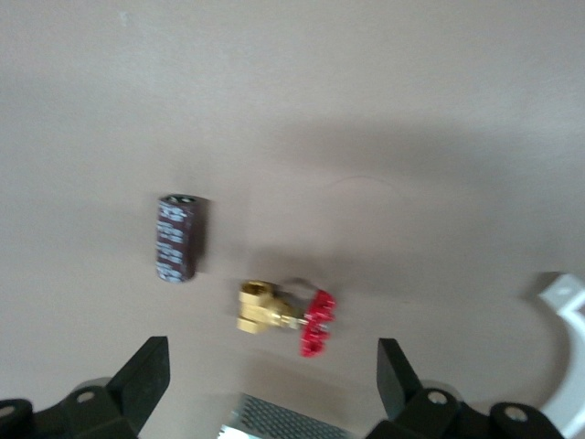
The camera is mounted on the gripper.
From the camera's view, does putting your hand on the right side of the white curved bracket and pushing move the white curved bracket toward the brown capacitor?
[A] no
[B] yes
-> B
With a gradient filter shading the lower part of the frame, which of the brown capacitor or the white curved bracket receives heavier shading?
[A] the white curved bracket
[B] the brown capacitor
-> A
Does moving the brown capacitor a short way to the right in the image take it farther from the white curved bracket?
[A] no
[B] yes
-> A
